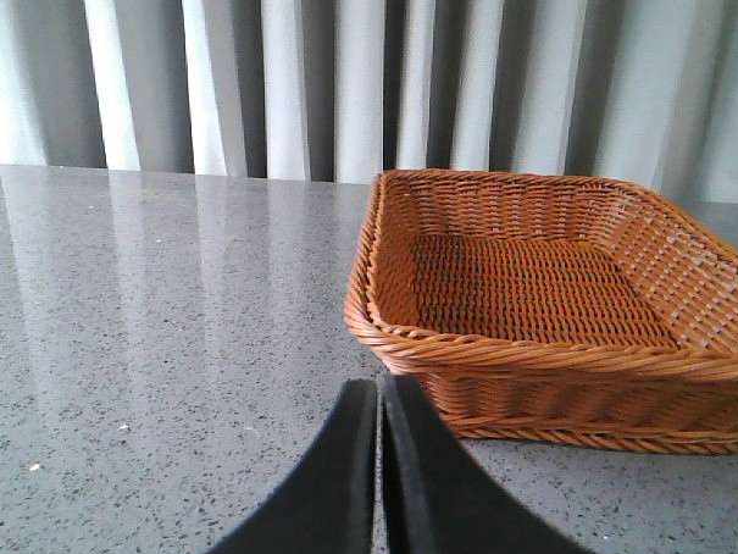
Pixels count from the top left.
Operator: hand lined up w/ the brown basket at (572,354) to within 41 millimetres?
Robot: Nope.
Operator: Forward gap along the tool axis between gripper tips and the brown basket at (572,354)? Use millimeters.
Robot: 134 millimetres.
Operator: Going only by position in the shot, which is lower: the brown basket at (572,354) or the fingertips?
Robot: The fingertips.
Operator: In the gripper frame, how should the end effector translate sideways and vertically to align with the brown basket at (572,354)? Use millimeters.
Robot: Right 81 millimetres / down 55 millimetres.
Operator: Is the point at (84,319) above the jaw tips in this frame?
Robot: Yep.
